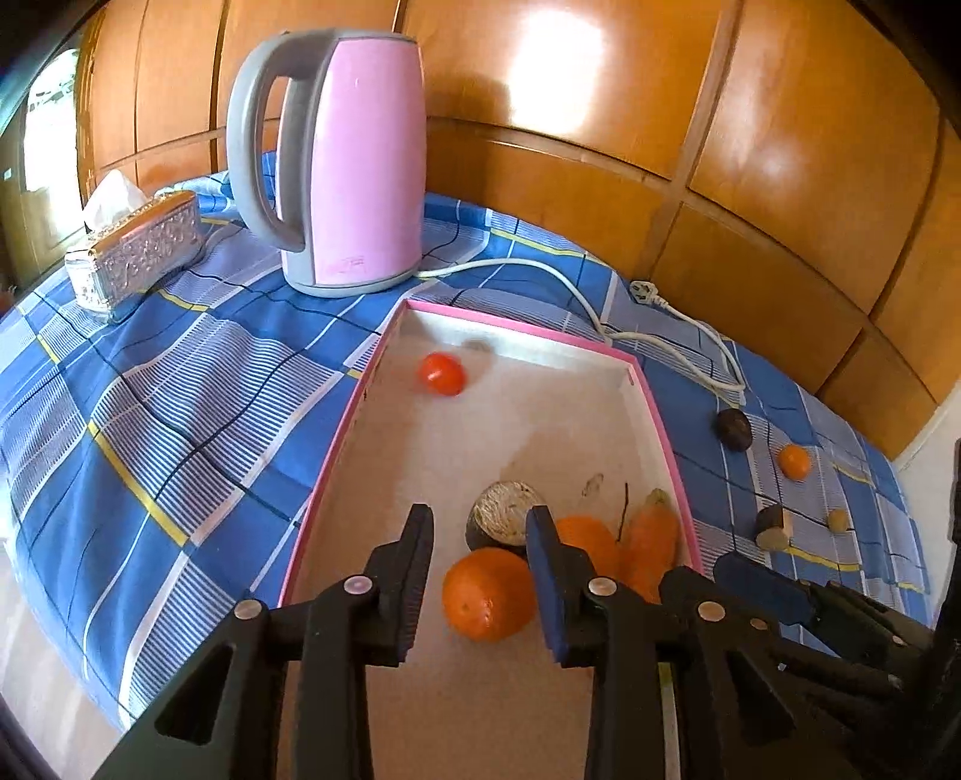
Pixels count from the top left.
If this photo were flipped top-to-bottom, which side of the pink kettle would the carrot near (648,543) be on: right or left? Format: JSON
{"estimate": "right"}
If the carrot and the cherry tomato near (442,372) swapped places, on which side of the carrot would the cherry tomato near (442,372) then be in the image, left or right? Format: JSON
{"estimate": "right"}
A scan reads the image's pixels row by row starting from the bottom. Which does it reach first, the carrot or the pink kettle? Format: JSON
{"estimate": "the carrot"}
